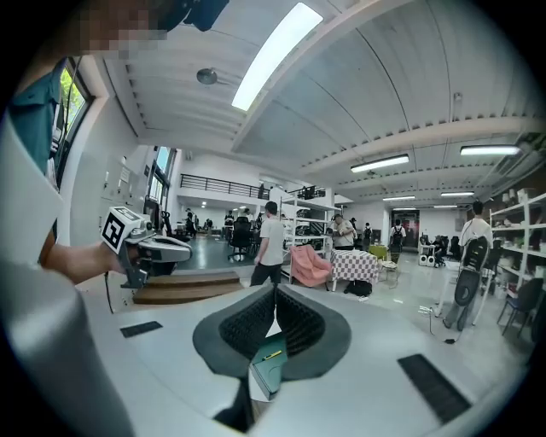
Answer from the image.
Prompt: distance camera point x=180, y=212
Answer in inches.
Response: 250.2 in

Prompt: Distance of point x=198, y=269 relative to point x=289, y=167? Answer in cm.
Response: 389.5 cm

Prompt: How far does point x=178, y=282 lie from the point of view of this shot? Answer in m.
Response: 2.104 m

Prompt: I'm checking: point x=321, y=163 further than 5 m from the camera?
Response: no

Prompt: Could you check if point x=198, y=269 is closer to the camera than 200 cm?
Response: no

